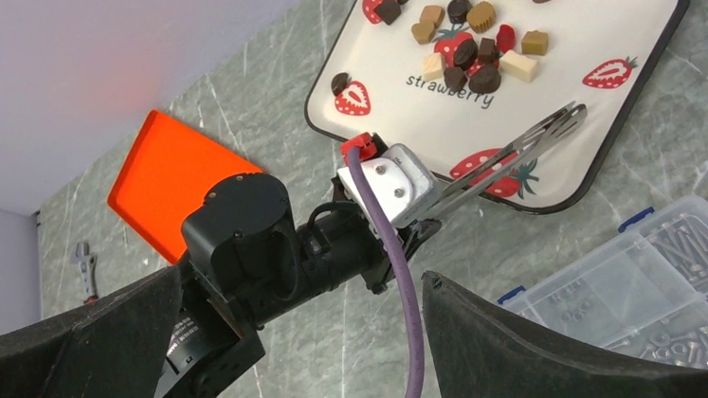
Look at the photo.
Input: In the direction the gripper is pointing, how far off is the white strawberry tray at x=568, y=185? Reply in plain English.
Output: 20.5 cm.
Input: Is 60 cm more than the distance from the fingertips to the chocolate?
Output: Yes
Input: What lateral offset separates the white strawberry tray from the gripper's fingertips? Reply in plain English.
Output: For the white strawberry tray: 25.3 cm to the right.
